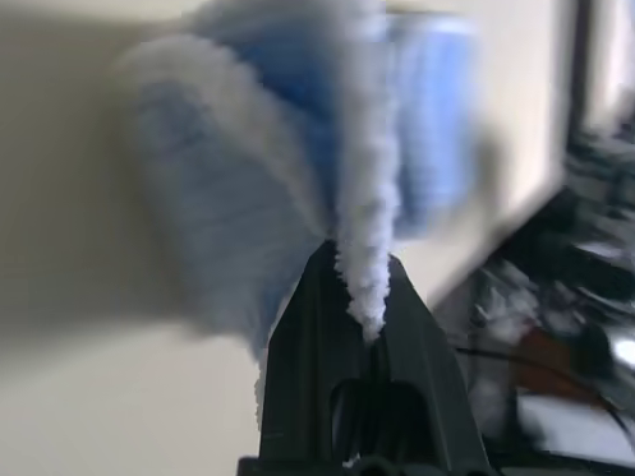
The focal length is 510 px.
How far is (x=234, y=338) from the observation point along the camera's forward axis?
23.8 cm

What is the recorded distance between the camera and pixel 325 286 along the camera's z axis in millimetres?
107

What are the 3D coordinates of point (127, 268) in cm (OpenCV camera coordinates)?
(-7.2, 1.2, 18.8)

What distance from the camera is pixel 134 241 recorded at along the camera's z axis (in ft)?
0.623

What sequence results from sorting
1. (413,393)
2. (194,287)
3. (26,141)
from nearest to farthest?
1. (413,393)
2. (26,141)
3. (194,287)

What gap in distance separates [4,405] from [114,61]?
11.8cm

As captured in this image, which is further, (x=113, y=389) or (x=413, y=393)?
(x=113, y=389)

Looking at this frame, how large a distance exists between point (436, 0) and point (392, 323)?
34.9 cm

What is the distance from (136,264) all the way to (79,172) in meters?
0.041

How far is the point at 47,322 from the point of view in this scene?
0.546 ft

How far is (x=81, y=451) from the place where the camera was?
175 millimetres

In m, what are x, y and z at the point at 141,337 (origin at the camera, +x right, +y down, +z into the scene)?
(-0.069, 0.039, 0.196)

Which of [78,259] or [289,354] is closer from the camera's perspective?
[289,354]

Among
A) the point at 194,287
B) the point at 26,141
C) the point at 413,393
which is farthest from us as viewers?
the point at 194,287

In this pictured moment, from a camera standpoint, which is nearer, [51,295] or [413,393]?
[413,393]

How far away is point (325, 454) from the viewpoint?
74 millimetres

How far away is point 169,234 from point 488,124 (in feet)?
1.339

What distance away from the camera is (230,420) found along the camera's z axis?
24.0 cm

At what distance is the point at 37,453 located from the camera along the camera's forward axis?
163 mm

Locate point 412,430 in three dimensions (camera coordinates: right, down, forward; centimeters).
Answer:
(1.6, 3.2, 8.6)

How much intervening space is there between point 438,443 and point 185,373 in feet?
0.524

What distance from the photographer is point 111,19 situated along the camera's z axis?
168mm

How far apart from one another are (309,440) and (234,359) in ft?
0.556
